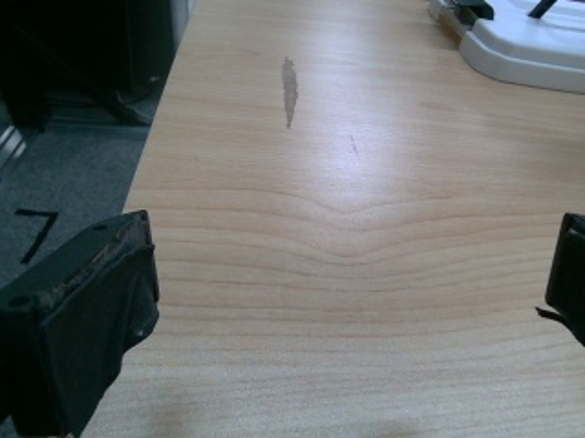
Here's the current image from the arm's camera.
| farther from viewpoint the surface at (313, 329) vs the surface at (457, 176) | The surface at (457, 176) |
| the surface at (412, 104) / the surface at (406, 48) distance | 0.105 m |
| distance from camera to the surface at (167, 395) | 0.110 m |
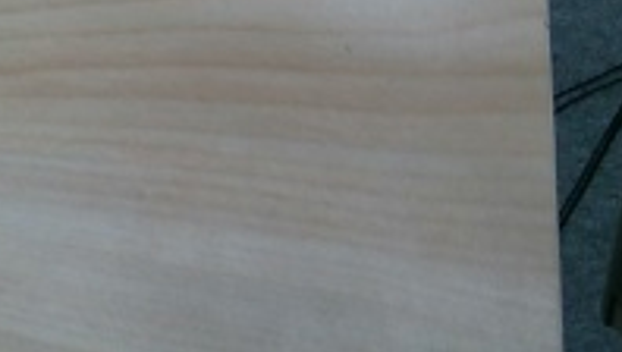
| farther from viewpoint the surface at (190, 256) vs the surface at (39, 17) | The surface at (39, 17) |
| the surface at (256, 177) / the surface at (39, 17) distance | 0.071 m |
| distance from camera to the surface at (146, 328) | 0.127 m |
